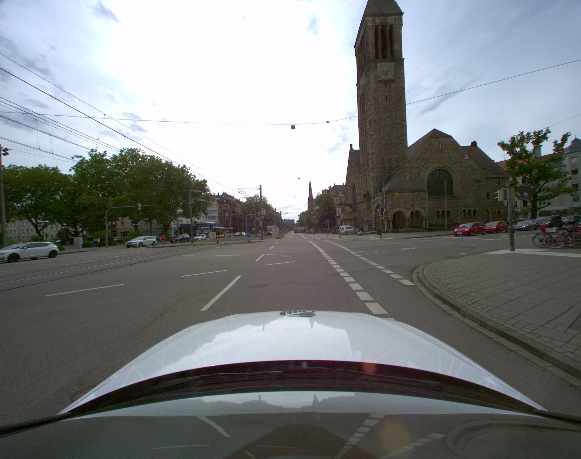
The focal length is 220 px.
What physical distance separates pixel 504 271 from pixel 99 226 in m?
81.6

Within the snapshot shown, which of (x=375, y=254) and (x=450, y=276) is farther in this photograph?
(x=375, y=254)

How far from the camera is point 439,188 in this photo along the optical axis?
4363cm

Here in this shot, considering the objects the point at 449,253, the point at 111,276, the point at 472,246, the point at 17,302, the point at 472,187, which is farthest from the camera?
the point at 472,187

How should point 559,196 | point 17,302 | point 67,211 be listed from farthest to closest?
point 559,196
point 67,211
point 17,302

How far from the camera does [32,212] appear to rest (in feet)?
191

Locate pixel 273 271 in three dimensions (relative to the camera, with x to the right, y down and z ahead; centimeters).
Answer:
(-77, 151, 779)

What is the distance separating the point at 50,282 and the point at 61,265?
6135 millimetres

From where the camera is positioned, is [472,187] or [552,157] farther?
[552,157]

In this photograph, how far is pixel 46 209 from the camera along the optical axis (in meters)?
47.0

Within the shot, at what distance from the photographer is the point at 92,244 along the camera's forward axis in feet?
106

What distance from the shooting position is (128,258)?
1320 cm

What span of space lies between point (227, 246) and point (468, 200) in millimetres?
46970

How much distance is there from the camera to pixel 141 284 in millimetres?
6260

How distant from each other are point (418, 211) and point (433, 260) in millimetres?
31273

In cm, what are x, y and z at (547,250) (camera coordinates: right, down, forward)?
(1131, 96, 971)

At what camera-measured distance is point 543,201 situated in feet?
211

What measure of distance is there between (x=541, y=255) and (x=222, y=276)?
11910mm

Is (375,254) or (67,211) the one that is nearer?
(375,254)

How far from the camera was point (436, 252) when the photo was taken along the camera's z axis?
11409 mm

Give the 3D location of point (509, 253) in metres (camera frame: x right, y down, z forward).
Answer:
(9.49, 1.10, 9.61)

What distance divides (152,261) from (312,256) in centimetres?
837

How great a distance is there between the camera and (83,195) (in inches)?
1915
